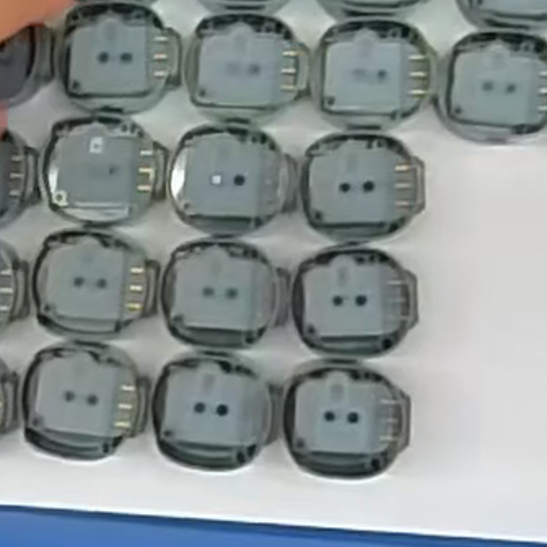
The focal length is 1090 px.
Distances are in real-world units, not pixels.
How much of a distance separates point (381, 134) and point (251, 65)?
0.034 meters

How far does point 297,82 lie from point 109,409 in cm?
8.5

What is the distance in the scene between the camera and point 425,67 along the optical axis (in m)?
0.250

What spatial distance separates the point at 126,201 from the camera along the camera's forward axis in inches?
9.80

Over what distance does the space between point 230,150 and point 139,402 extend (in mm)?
61

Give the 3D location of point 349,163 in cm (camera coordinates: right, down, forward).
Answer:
(1.7, -2.5, 24.9)

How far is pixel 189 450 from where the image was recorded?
24.9 cm

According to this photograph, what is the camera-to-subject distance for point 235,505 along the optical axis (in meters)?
0.251

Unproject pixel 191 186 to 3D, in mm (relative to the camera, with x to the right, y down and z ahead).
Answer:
(-19, -20, 249)

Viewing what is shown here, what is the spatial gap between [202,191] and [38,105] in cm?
4.4

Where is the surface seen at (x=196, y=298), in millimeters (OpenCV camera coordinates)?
(-18, 6, 250)

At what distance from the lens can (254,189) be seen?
24.9 centimetres

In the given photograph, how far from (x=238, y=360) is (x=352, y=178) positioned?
0.049 m

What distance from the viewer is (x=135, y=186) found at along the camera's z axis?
0.816ft

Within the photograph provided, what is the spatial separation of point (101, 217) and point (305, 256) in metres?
0.047

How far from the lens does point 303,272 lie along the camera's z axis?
25.0 cm

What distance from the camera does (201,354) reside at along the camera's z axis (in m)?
0.250

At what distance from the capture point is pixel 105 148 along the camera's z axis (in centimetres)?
24.8
